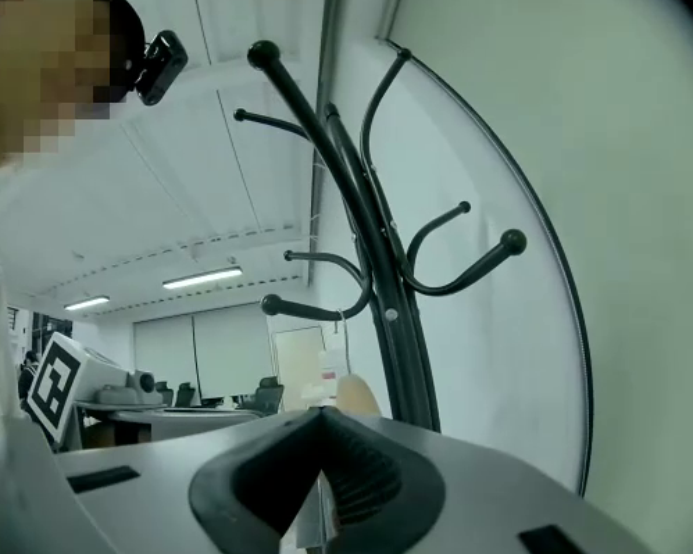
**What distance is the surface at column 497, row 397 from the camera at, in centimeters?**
The surface at column 497, row 397 sits about 34.9 cm away.

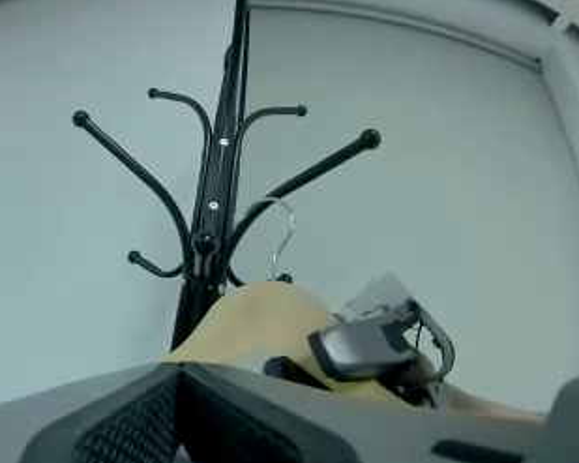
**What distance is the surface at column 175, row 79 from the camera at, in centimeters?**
The surface at column 175, row 79 sits about 72.6 cm away.

